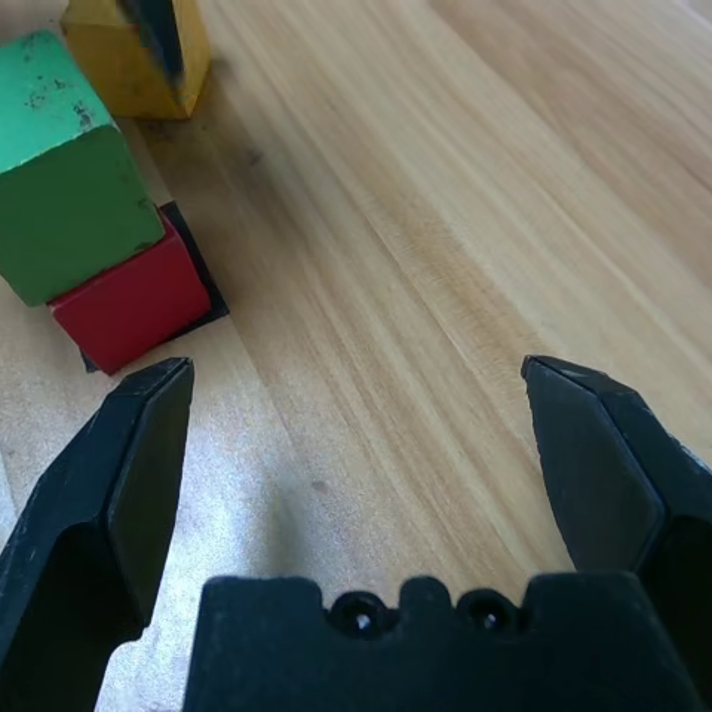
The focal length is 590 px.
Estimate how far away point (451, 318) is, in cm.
18.6
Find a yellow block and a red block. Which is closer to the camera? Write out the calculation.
Yellow block: pixel (150, 80), depth ≈ 22.5 cm
Red block: pixel (137, 303), depth ≈ 17.0 cm
Compare the depths: 17.0 < 22.5
Closer: red block
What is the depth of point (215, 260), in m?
0.203
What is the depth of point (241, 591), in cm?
6.4
